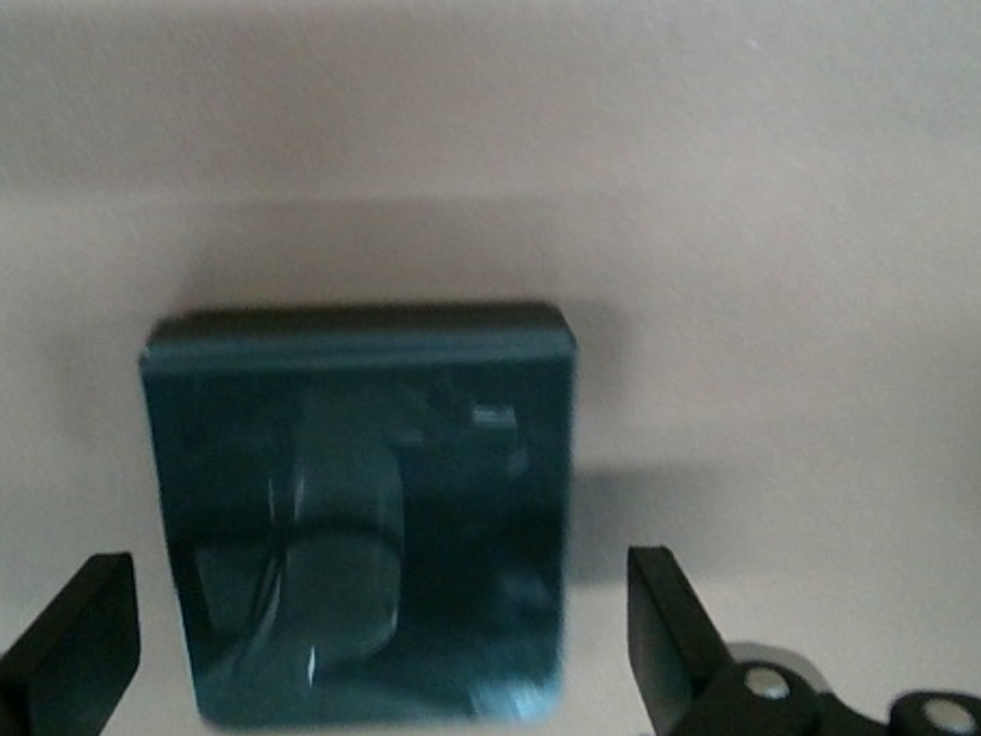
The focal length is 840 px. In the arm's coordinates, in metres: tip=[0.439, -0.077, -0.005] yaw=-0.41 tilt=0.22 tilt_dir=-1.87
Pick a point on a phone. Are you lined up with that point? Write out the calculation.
Phone: at (358, 508)
Going straight down, the gripper lands at: (382, 564)
Gap right in the picture ≈ -0.003 m
Gap up in the picture ≈ 0.025 m
Picture right, in the arm's axes = (cos(yaw), sin(yaw)) = (cos(-0.41), sin(-0.41)) = (0.917, -0.399)
Picture up, in the arm's axes = (-sin(yaw), cos(yaw)) = (0.399, 0.917)
Move = gap right * picture right + gap up * picture up = -0.003 * (0.917, -0.399) + 0.025 * (0.399, 0.917) = (0.007, 0.024) m
Goal = tip + move = (0.439, -0.077) + (0.007, 0.024) = (0.446, -0.053) m
Length of the move = sqrt(0.007^2 + 0.024^2) = 0.025 m
Lined up (within 0.02 m)? 0.025 >= 0.02, so no
